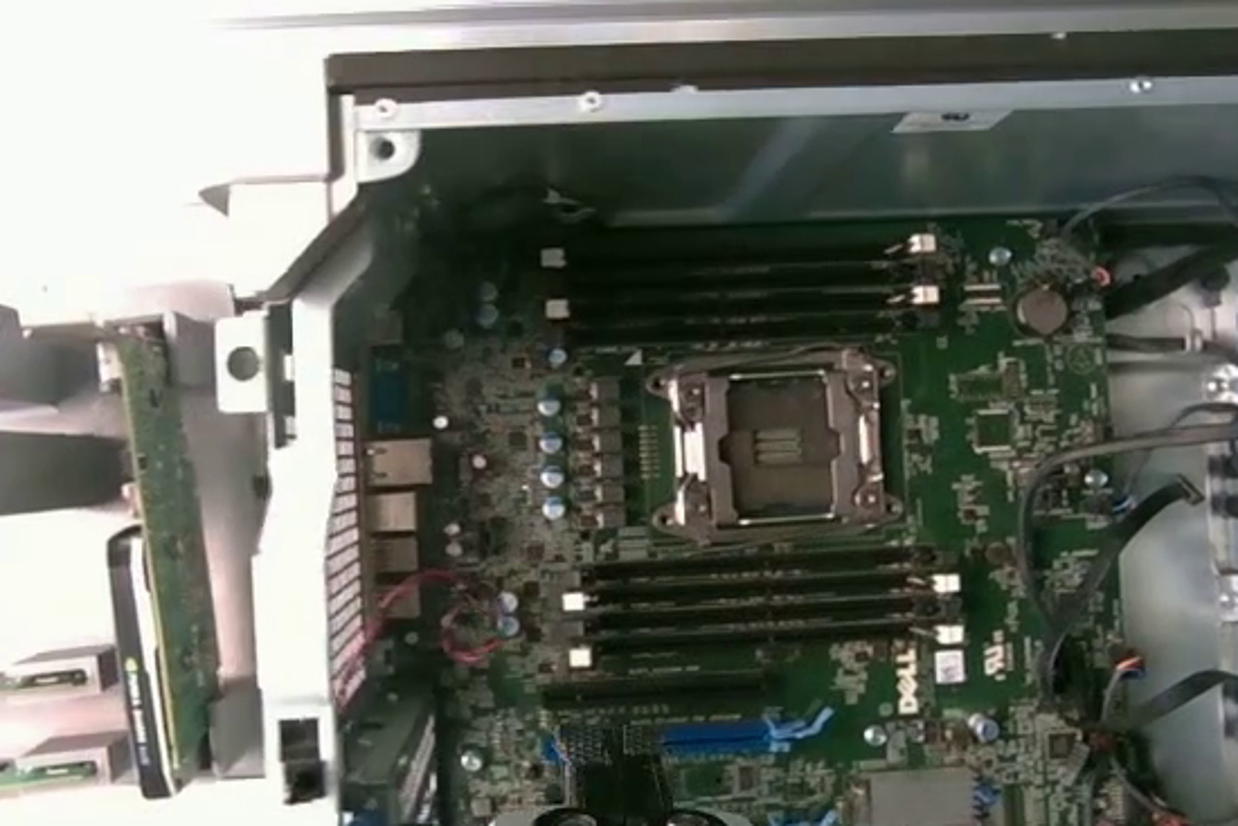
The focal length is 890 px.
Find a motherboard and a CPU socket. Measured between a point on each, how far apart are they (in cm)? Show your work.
Motherboard: pixel (696, 473), depth ≈ 36.0 cm
CPU socket: pixel (777, 431), depth ≈ 36.4 cm
Offset across the image ≈ 3.8 cm
Depth offset = 36.4 - 36.0 = 0.4 cm
Distance = sqrt(offset across the image^2 + depth offset^2) = sqrt(3.8^2 + 0.4^2) = 3.8 cm
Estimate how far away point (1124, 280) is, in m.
0.387
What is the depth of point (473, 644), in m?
0.362
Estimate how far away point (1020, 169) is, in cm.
31.1
